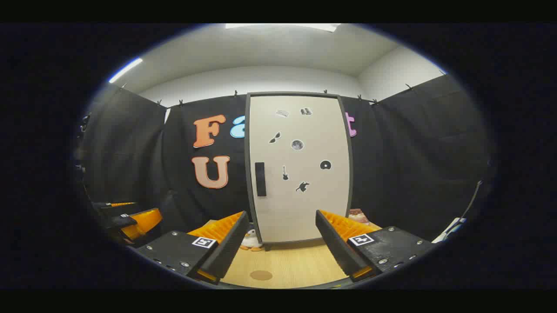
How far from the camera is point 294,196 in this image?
0.495 metres

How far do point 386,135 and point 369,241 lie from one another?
1246 mm

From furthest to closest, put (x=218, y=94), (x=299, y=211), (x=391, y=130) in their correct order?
(x=218, y=94) > (x=391, y=130) > (x=299, y=211)

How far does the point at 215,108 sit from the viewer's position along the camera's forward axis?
3.193 feet

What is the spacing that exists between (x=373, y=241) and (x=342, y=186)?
1.578 feet

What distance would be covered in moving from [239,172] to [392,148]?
1242 millimetres

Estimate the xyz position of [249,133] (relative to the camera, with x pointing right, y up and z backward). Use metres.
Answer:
(-0.108, 0.110, -0.494)

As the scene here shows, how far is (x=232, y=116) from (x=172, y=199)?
34.88 inches

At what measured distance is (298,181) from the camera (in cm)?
49.6

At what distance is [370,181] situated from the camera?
1023 millimetres

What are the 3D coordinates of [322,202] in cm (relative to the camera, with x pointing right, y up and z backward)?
(16.9, -18.9, -49.7)

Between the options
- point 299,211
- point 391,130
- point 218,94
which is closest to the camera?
point 299,211

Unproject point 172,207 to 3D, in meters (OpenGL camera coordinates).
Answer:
(-0.849, -0.426, -0.800)

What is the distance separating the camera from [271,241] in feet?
1.623

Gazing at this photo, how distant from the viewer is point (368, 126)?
1055 mm

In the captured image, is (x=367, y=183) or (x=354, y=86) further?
(x=354, y=86)

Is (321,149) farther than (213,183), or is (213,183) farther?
(213,183)

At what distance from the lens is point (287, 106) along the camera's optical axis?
1.694 ft

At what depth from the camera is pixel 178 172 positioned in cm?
86.1

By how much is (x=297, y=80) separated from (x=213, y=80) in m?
1.162

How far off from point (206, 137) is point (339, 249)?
1.086 meters

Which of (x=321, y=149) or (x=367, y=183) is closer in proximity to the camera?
(x=321, y=149)

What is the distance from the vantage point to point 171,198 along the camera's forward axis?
2.636 feet
